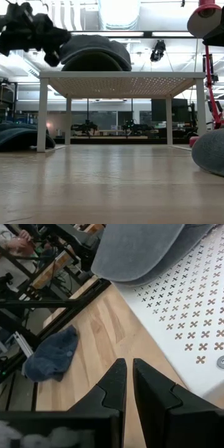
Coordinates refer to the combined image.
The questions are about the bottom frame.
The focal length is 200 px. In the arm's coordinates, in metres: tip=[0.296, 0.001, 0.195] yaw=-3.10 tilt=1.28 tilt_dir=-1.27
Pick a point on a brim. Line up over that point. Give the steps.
Brim: pixel (137, 258)
Where the gripper would land: (176, 402)
Error right in the image ≈ 0.009 m, ignoring height (the point only appears left of the landing spot because of the viewpoint)
Error up in the image ≈ 0.166 m
Image right, in the arm's axes = (cos(yaw), sin(yaw)) = (cos(-3.10), sin(-3.10)) = (-0.999, -0.042)
Image up, in the arm's axes = (-sin(yaw), cos(yaw)) = (0.042, -0.999)
Move = error right × image right + error up × image up = 0.009 × (-0.999, -0.042) + 0.166 × (0.042, -0.999) = (-0.002, -0.166) m
New position = tip + move = (0.296, 0.001) + (-0.002, -0.166) = (0.294, -0.165) m
Distance to move = √((-0.002)² + (-0.166)²) = 0.166 m
Lined up before moving (within 0.02 m)? 0.166 ≥ 0.02, so no
